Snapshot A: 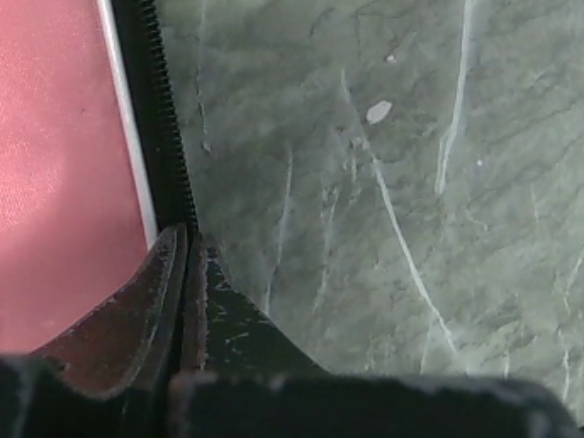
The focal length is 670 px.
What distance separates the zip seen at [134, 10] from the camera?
159 mm
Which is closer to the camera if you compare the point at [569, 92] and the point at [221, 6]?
the point at [221, 6]
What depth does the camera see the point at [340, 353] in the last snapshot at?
209 mm
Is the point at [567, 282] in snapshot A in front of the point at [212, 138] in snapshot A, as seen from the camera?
no
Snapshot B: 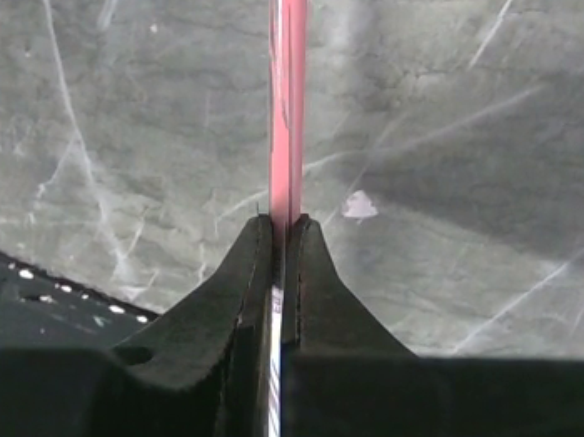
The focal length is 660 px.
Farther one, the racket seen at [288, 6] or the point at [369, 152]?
the point at [369, 152]
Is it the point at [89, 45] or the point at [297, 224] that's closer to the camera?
the point at [297, 224]
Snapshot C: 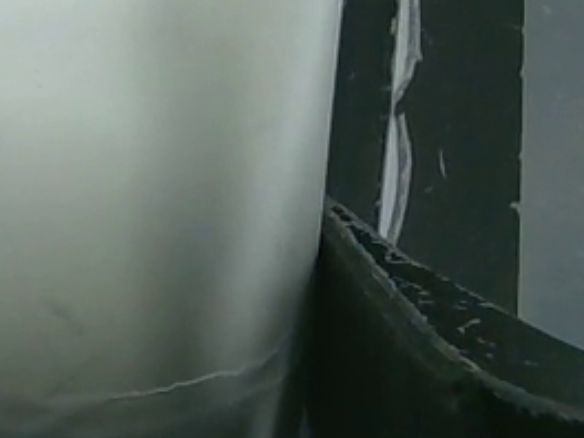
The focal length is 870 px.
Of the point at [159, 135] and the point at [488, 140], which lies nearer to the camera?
the point at [159, 135]
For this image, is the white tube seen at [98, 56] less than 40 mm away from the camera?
no
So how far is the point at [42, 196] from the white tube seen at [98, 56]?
16 mm
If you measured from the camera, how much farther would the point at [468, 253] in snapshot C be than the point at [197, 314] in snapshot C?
256 mm
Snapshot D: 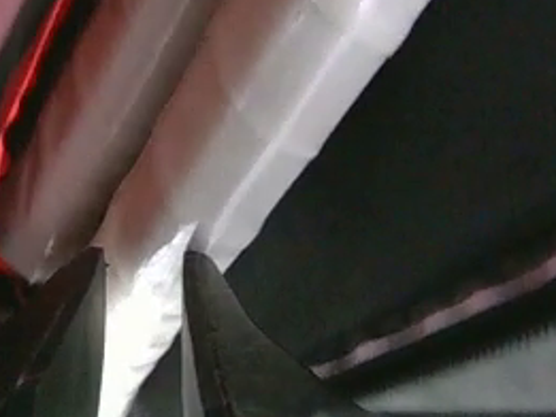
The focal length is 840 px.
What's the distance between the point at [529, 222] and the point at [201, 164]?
50 mm
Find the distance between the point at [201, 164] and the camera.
135 mm
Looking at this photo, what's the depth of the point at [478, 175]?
131 mm
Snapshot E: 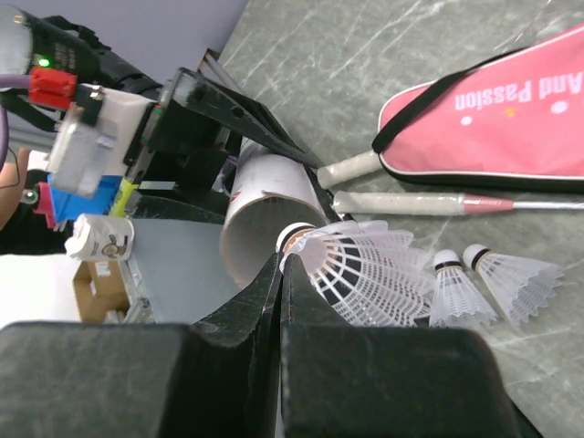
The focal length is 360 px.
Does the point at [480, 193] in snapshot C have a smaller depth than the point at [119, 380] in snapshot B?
no
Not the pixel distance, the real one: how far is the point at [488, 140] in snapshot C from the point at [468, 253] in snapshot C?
48 mm
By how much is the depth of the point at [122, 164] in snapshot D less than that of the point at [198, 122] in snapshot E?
120 mm
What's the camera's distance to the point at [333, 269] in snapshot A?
201 mm
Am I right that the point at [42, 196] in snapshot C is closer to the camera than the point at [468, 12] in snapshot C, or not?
yes
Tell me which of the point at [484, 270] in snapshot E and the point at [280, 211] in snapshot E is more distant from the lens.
the point at [484, 270] in snapshot E
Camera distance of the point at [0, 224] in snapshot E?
1168 mm
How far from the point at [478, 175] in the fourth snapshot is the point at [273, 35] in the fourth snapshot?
38 mm
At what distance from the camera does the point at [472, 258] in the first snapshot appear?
217 mm
